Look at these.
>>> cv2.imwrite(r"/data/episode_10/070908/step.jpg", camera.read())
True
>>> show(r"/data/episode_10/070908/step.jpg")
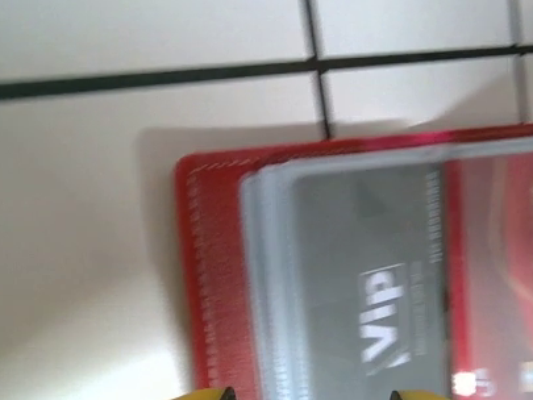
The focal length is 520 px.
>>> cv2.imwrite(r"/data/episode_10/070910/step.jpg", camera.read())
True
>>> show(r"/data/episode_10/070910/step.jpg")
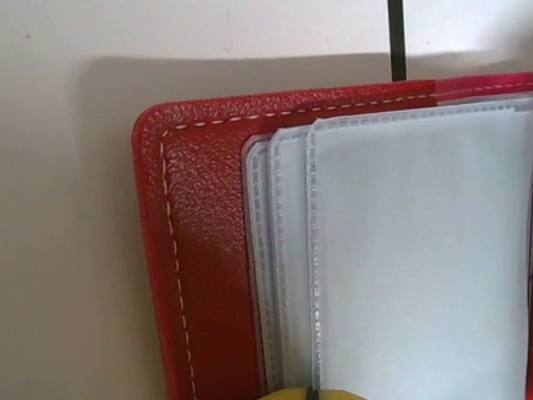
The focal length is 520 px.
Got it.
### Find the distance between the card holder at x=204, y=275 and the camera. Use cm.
Roughly 8 cm

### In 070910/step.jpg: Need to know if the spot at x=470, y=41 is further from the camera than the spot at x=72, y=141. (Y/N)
Y

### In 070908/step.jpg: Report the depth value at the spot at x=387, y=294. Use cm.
Roughly 15 cm

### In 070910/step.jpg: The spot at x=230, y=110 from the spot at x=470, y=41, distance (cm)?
Roughly 6 cm

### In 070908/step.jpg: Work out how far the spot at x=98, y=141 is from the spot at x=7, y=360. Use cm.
Roughly 5 cm

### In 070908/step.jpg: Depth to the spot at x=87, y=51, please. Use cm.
Roughly 12 cm

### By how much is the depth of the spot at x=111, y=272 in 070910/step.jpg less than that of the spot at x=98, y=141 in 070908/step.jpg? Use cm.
4 cm

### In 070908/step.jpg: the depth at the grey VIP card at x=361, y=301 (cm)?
Roughly 14 cm

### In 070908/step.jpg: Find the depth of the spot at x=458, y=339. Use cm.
Roughly 16 cm

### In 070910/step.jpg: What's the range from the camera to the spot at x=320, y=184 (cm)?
Roughly 8 cm

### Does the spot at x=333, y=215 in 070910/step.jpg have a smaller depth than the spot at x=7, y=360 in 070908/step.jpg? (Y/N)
Y

